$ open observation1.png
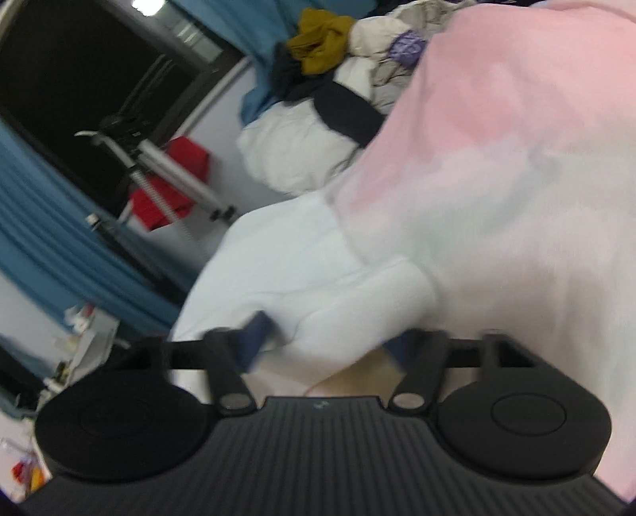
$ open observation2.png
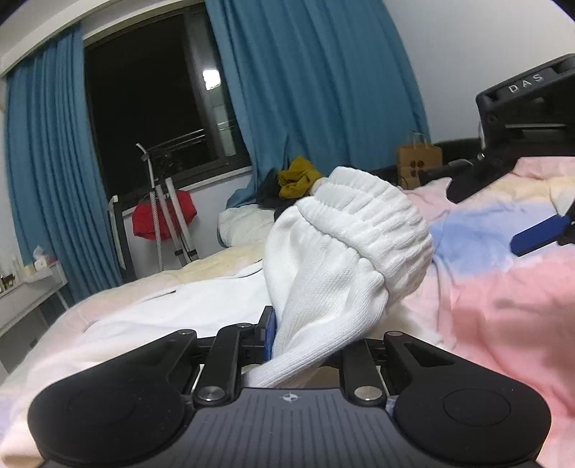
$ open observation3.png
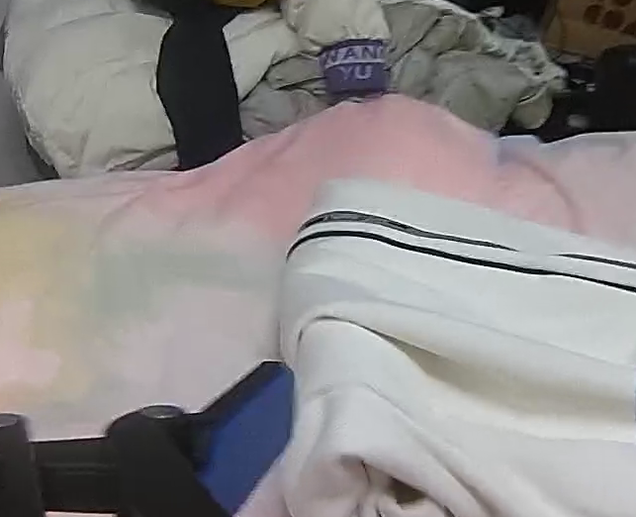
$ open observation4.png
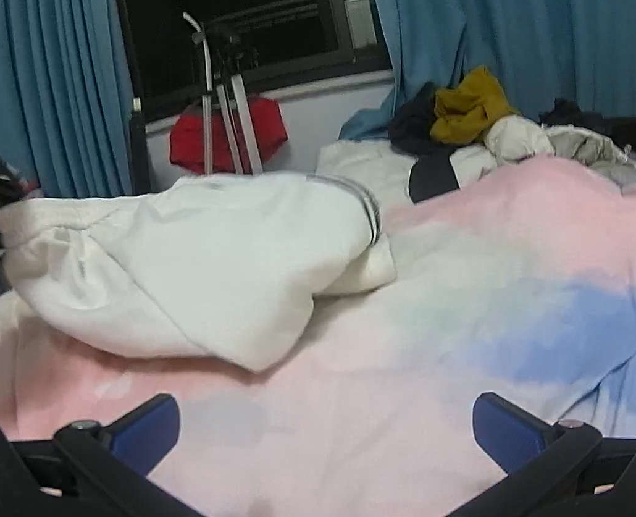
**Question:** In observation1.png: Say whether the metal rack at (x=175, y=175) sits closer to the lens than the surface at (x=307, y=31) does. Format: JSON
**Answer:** {"answer": false}

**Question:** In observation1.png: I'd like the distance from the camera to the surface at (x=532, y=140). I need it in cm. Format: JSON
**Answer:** {"answer_cm": 14.6}

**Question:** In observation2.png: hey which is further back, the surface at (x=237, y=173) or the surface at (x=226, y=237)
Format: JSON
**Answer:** {"answer": "surface at (x=237, y=173)"}

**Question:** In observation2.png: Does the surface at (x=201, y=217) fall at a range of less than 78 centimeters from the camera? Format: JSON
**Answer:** {"answer": false}

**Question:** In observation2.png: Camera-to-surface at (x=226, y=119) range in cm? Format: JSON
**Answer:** {"answer_cm": 165.9}

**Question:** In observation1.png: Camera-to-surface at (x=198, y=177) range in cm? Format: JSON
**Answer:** {"answer_cm": 114.8}

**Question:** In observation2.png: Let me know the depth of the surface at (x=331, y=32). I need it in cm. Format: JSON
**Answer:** {"answer_cm": 147.9}

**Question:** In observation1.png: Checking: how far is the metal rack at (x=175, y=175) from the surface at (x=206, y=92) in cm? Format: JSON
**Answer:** {"answer_cm": 50.2}

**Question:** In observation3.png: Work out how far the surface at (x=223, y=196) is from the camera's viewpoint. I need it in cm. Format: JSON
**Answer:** {"answer_cm": 62.5}

